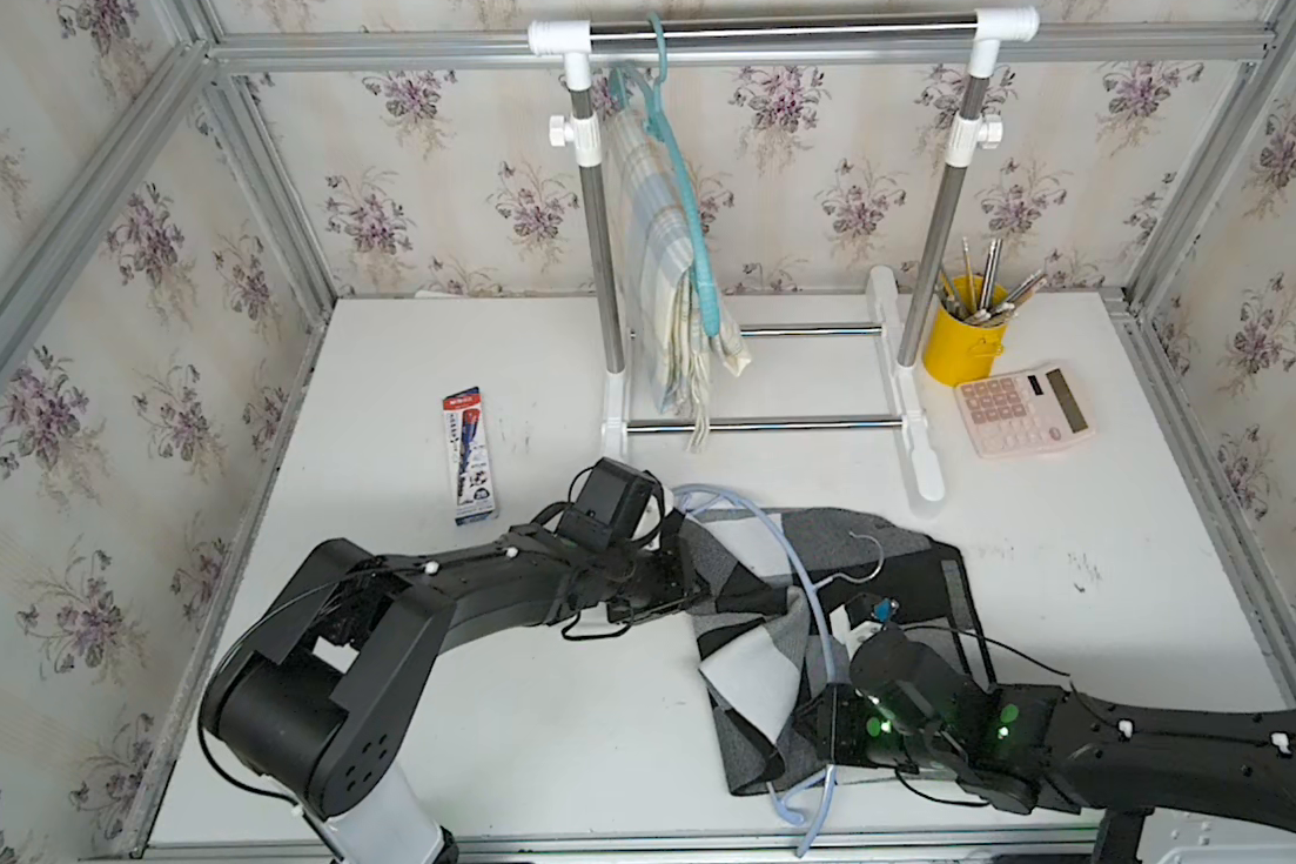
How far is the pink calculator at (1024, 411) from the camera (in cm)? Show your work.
Endpoints: (967, 422), (1080, 400)
True size: about 14.2 cm
Size in pixels = sqrt((1080 - 967)^2 + (422 - 400)^2) = 115 px
Focal length: about 860 px
Distance = focal length * true size / size in pixels = 860 * 14.2 / 115 = 106.2 cm
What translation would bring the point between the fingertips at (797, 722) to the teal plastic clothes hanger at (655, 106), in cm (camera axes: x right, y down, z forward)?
-13.6, -58.5, -3.8
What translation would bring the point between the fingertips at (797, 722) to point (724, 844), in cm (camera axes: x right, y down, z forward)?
-7.1, 10.5, -2.5
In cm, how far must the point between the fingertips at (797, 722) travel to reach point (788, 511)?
24.0
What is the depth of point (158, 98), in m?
0.864
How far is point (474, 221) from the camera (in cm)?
118.4
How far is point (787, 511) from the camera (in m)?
0.994
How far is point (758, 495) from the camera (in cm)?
101.6
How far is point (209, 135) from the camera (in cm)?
100.1
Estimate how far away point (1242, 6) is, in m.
0.965
